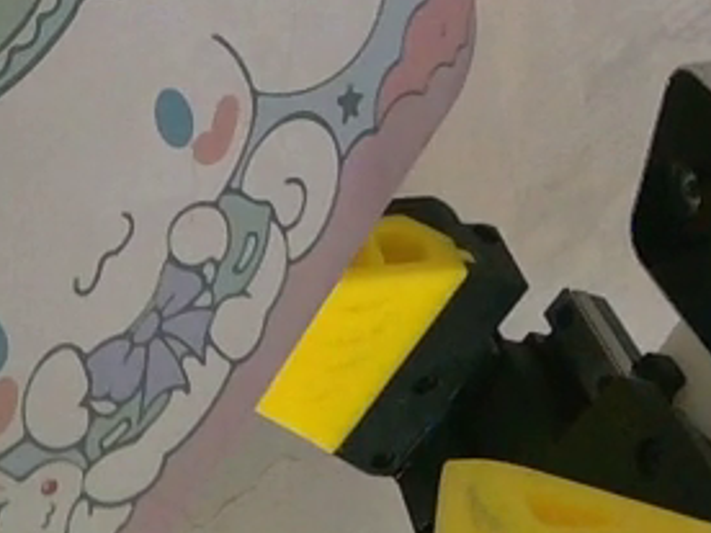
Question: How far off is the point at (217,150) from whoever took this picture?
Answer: About 125 millimeters.

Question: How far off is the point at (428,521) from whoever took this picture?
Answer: About 232 millimeters.

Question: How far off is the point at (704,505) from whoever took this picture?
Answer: About 182 millimeters.

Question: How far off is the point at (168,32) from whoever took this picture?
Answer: About 112 millimeters.

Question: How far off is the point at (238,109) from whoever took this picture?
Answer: About 127 millimeters.

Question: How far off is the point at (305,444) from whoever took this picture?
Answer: About 299 millimeters.

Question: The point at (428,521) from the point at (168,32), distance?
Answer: About 149 millimeters.

